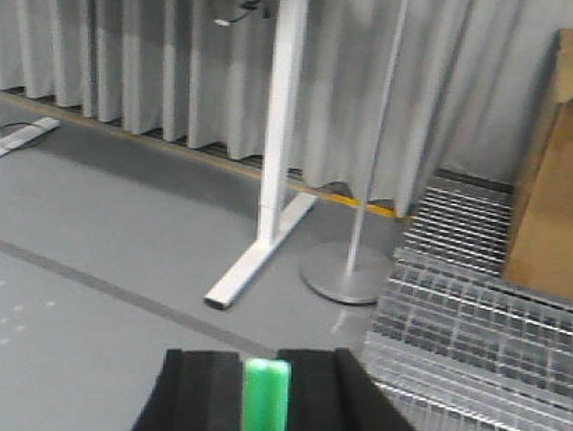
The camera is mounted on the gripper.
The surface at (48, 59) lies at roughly 9 ft from the camera.
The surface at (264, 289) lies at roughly 6 ft from the camera.
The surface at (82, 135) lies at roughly 8 ft from the camera.
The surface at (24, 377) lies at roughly 5 ft from the camera.
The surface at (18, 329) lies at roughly 5 ft from the camera.
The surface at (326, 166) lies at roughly 8 ft from the camera.
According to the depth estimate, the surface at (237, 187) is 8 ft from the camera.
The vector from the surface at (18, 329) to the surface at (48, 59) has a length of 5 ft.
